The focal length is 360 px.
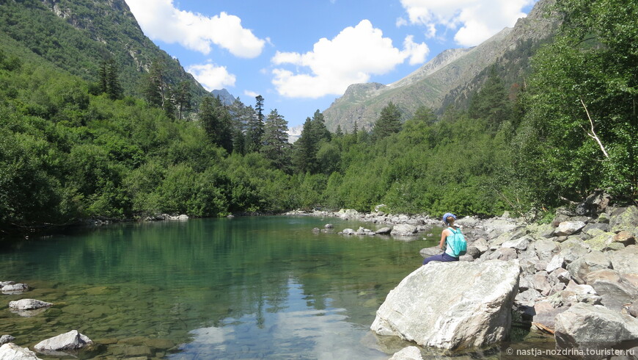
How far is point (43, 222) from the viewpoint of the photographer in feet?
122

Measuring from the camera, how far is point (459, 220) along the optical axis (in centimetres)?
5169

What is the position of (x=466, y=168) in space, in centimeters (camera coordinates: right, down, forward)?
(2712, -209, 6662)

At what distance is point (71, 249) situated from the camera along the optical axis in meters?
27.0

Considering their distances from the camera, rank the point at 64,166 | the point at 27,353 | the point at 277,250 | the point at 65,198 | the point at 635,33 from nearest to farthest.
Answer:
the point at 27,353, the point at 635,33, the point at 277,250, the point at 65,198, the point at 64,166

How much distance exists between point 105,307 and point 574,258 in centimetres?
1680

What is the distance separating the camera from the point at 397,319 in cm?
964

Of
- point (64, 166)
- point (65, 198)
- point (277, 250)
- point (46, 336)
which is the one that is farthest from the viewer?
point (64, 166)

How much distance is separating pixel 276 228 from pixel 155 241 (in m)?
17.6

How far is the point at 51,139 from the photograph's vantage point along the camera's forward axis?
59.9m

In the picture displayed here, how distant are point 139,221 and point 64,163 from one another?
15.6 m

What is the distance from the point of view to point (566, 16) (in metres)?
26.4

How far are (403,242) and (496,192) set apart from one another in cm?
1720

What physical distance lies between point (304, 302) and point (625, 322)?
30.5 feet

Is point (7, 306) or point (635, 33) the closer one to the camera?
point (7, 306)

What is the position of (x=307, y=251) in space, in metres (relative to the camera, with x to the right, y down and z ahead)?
(-0.85, 5.32, 27.03)

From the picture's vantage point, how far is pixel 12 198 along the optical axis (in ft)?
99.5

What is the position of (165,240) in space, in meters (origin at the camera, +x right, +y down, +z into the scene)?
(-14.59, 5.74, 34.47)

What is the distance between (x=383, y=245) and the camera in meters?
29.9

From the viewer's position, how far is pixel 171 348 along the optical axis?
9.02 m

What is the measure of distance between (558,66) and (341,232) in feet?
85.9

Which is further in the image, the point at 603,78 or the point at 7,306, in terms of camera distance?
the point at 603,78

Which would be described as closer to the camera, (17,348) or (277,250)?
(17,348)
